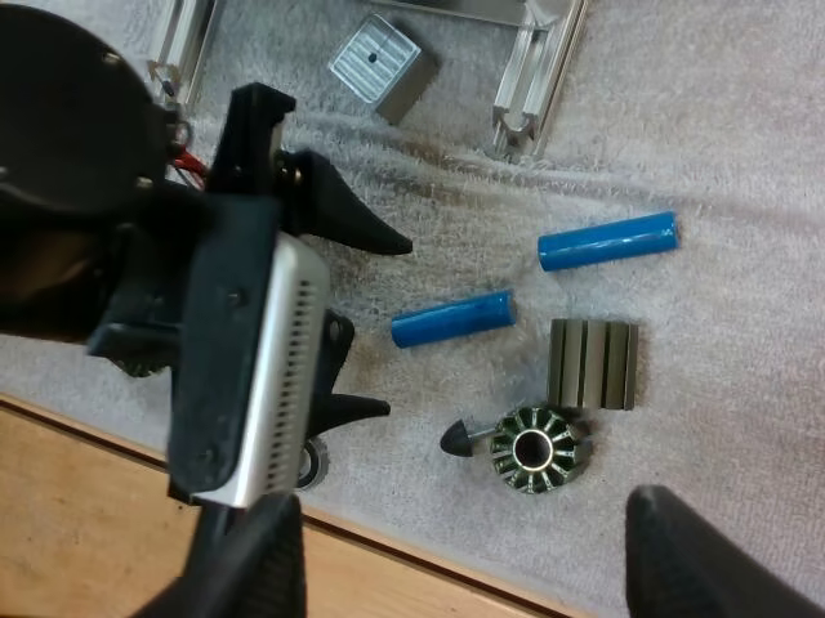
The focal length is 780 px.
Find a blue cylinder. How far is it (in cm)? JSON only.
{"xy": [646, 234], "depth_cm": 36.6}
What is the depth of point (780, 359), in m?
0.355
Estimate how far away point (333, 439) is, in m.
0.438
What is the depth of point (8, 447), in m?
0.528
